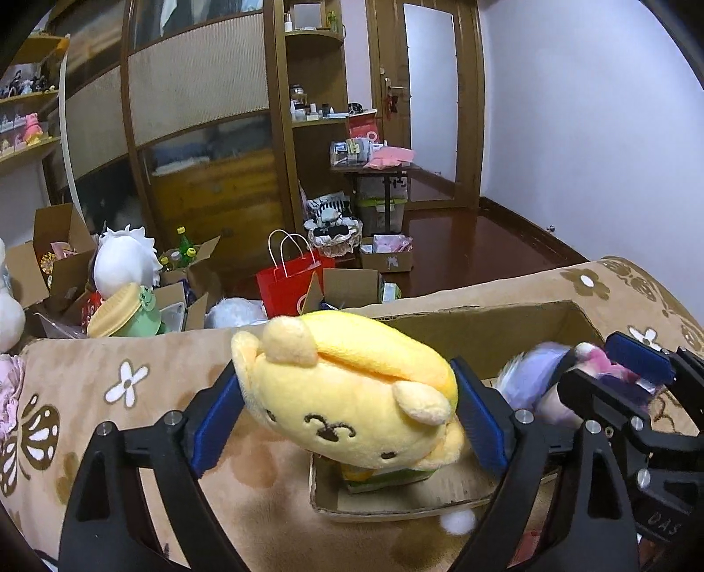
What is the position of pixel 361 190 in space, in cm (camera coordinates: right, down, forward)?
(6.9, -53.3, 142.9)

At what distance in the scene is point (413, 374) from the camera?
0.085 meters

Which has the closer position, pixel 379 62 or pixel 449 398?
pixel 449 398

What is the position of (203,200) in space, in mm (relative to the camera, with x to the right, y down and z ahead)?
(-689, -416, 1114)

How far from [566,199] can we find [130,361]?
1997 mm

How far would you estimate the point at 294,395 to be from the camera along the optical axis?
83mm

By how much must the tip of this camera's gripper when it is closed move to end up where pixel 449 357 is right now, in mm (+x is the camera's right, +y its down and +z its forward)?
(95, 30, 107)

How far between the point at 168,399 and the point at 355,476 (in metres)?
0.253

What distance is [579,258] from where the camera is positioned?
1182 millimetres

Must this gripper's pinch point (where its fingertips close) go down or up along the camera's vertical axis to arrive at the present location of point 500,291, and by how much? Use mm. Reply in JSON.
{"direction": "up", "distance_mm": 29}

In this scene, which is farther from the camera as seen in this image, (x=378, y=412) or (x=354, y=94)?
(x=354, y=94)

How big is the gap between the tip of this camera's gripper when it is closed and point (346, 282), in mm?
689

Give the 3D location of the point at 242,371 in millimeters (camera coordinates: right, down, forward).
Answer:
(-39, 31, 91)

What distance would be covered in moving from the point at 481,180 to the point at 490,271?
3.692 feet

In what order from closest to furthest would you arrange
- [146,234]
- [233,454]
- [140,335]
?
[233,454]
[140,335]
[146,234]

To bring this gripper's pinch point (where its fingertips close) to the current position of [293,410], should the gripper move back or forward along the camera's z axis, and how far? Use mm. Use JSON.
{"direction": "back", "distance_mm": 47}

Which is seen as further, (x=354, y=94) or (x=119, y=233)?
(x=354, y=94)

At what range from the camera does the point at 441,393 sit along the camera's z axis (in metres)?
0.086

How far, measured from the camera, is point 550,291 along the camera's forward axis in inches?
14.62

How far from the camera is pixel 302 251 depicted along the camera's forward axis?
4.198ft

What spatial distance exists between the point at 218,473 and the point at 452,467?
0.222m

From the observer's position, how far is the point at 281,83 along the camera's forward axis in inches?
32.54

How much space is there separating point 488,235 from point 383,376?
6.170ft

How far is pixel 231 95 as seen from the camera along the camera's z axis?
2.691ft

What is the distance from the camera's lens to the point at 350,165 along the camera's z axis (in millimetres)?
1090

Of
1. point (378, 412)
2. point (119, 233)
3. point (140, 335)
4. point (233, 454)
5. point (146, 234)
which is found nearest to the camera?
point (378, 412)

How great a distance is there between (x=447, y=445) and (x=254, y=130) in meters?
1.274
